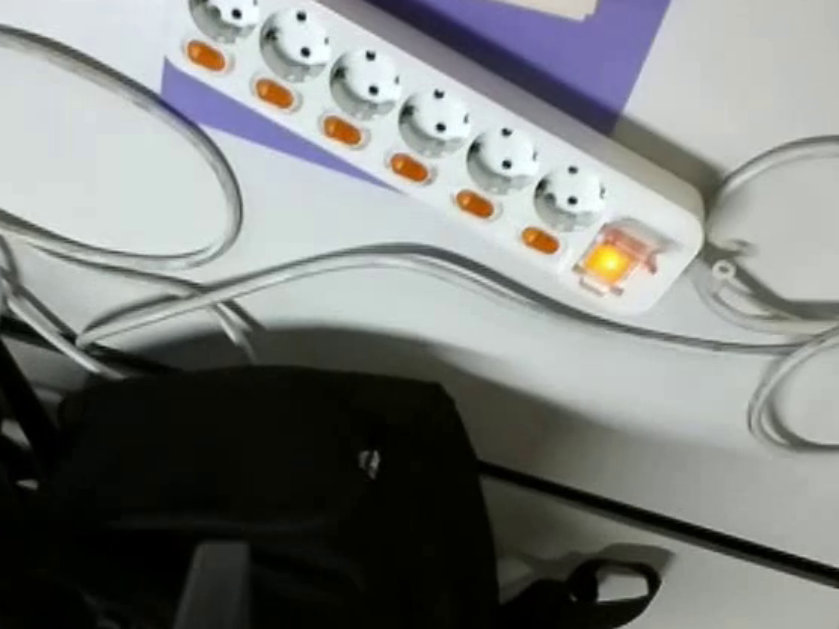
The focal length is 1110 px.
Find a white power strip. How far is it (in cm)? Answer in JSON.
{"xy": [281, 39], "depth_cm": 60.1}
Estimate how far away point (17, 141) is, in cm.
71.2
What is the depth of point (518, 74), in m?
0.603
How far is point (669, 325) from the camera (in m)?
0.677
